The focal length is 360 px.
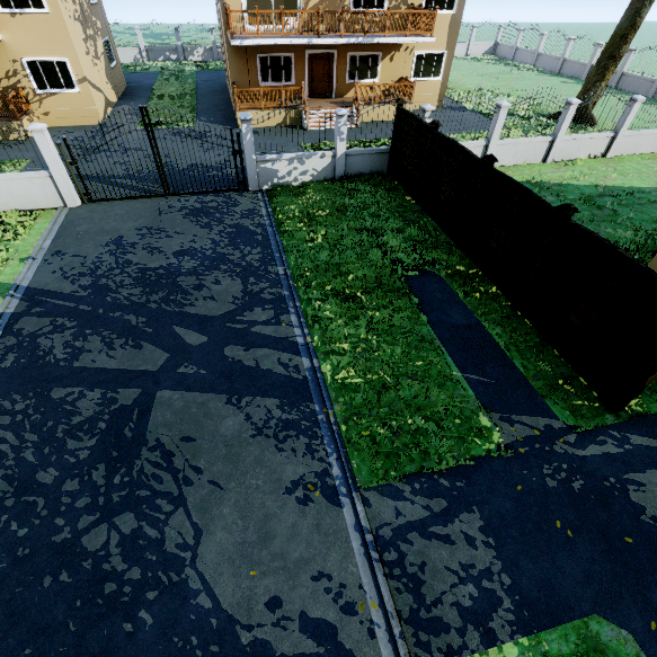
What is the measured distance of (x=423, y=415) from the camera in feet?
22.0

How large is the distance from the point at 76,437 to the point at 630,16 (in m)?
28.4

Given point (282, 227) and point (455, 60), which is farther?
point (455, 60)

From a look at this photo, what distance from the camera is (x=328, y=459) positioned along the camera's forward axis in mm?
6172

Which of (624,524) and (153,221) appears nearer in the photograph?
(624,524)

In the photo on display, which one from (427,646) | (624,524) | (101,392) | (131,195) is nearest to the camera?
(427,646)

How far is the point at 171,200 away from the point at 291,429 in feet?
34.7

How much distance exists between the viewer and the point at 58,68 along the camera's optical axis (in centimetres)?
1776

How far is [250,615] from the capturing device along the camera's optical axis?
4.54 meters

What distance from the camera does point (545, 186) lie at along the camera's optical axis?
561 inches

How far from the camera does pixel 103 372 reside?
732 cm

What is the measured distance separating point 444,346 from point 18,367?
357 inches

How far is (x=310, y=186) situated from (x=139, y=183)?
22.4 feet

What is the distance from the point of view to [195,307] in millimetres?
8903

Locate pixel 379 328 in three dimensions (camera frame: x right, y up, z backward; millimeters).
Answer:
(1172, -6, -8454)

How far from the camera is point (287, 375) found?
745 centimetres

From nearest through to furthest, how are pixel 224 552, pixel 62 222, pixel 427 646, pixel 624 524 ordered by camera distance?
pixel 427 646 < pixel 224 552 < pixel 624 524 < pixel 62 222

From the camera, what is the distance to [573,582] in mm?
4880

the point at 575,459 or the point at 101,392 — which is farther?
the point at 101,392

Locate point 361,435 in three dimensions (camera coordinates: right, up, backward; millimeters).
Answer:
(585, -1944, -6497)

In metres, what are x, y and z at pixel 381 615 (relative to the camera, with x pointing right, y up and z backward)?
(0.69, -3.76, -4.62)

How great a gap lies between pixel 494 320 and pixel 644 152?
52.8 feet

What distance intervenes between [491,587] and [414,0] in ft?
84.1
